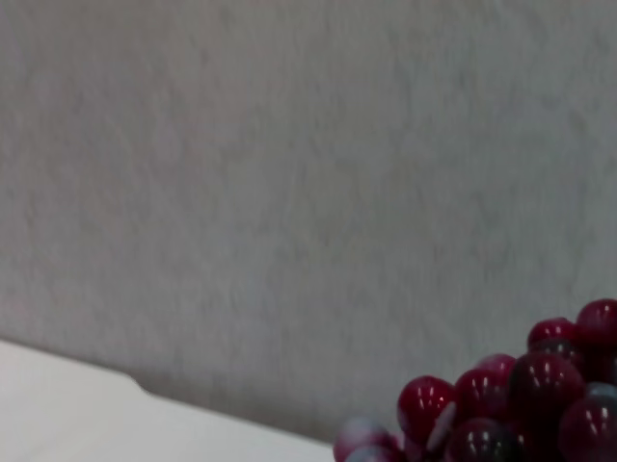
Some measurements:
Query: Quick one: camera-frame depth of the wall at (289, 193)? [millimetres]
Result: 561
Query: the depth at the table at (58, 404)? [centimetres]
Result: 58.4
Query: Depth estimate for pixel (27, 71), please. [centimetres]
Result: 61.3
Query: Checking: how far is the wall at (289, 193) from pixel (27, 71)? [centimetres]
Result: 30.8
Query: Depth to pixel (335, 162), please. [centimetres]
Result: 54.2
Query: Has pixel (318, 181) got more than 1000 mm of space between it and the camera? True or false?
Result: false
